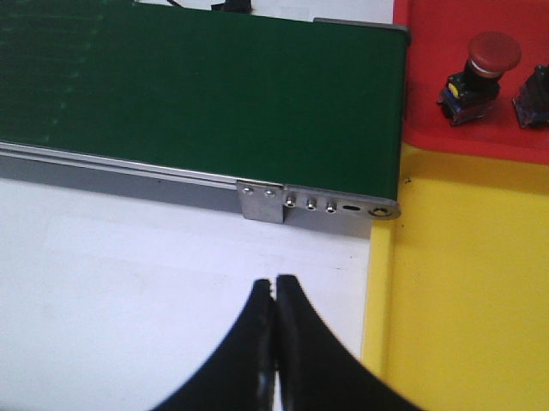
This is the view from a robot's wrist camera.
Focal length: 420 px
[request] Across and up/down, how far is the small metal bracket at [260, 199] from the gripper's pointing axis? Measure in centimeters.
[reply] You'd move 1.3 cm to the left and 3.9 cm down.
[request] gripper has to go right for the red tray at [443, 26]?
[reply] yes
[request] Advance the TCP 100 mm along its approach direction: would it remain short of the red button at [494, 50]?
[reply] yes
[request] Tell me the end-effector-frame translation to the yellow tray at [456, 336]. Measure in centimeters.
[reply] In the end effector's frame, the offset from the fingertips to the yellow tray at [456, 336] is 12.9 cm to the right, 13.1 cm down and 15.4 cm forward.
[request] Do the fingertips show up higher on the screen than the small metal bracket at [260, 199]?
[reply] No.
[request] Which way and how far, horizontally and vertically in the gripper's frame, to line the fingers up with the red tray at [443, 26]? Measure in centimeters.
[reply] Aligning the claw with the red tray at [443, 26] in the gripper frame takes 16.5 cm to the right and 8.1 cm up.
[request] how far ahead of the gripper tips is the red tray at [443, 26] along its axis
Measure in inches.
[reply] Estimated 14.3 in.
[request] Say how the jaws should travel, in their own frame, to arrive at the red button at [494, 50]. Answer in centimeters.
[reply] The TCP reaches the red button at [494, 50] after a tool-frame translation of 15.9 cm to the right, 6.1 cm up and 23.4 cm forward.
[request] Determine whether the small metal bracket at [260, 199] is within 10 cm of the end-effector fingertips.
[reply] no
